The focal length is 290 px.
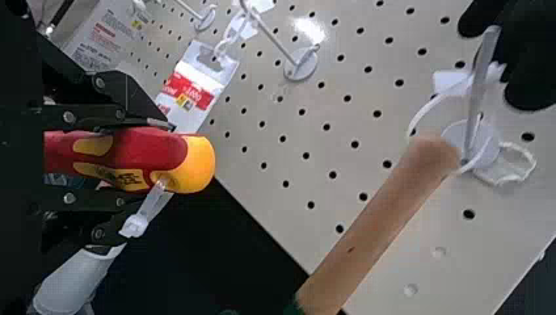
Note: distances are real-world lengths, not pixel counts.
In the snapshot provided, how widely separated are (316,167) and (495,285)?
0.133m

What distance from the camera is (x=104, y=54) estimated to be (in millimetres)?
310

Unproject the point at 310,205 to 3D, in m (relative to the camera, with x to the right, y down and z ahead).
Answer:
(0.022, 0.040, 0.229)

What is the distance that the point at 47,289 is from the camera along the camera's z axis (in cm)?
19.2

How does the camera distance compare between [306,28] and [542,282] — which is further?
[306,28]

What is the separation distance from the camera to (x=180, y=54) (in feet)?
1.227

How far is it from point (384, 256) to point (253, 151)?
14.2 centimetres

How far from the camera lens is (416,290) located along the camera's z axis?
17.5cm

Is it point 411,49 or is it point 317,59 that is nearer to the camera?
point 411,49

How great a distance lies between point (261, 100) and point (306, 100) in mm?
49

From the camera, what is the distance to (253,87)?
289 mm

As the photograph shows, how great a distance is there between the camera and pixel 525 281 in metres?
0.157

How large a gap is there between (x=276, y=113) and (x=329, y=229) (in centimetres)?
11.6

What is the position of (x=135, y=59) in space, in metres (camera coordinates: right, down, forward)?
(-0.222, -0.146, 0.428)

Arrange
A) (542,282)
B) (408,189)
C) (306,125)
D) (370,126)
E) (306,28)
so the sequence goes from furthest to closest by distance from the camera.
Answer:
(306,28) > (306,125) > (370,126) > (542,282) > (408,189)

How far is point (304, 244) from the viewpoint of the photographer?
219mm

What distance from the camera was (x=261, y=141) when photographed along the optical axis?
265mm

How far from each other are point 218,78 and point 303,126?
91 millimetres

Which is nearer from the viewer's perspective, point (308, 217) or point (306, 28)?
point (308, 217)

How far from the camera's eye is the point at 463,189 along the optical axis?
0.178m

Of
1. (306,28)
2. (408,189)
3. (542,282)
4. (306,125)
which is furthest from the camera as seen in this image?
(306,28)

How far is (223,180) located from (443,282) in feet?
0.634

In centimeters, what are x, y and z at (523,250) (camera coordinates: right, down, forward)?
(13.3, 5.2, 15.6)
